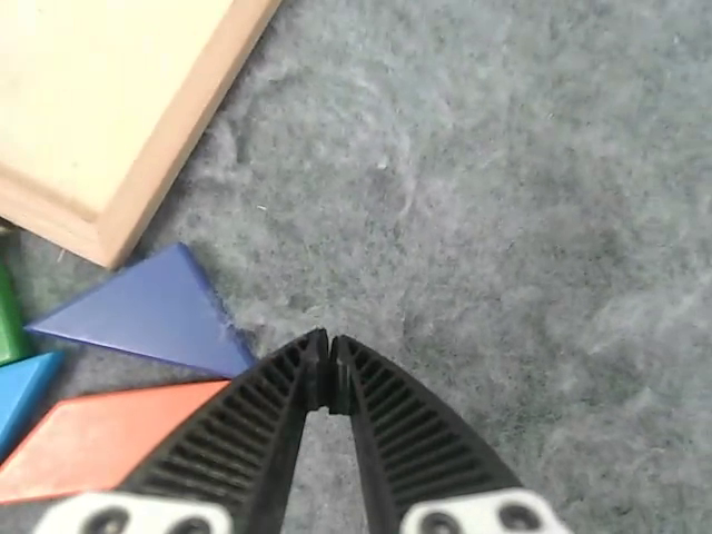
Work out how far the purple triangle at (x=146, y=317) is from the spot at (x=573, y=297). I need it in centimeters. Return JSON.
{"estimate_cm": 13.7}
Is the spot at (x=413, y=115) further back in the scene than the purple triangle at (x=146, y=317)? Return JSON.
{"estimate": true}
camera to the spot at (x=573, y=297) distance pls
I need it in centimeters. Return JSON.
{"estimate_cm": 17.2}
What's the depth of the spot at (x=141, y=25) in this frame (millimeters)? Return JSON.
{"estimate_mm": 162}
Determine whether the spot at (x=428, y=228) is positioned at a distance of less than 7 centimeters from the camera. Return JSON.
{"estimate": false}
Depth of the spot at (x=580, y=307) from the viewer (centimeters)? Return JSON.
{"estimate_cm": 17.1}
